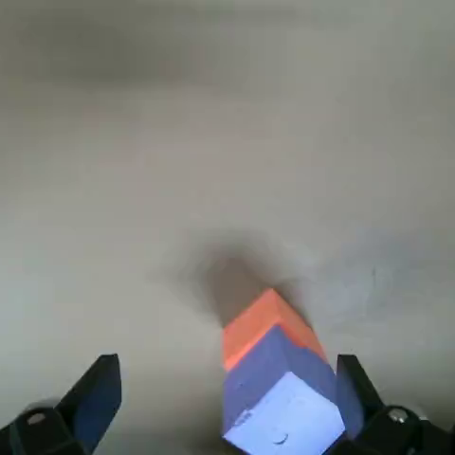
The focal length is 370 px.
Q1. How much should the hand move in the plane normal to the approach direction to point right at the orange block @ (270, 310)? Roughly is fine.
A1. Right 1 inch / down 1 inch

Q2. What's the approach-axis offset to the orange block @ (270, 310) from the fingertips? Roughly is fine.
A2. 5 inches

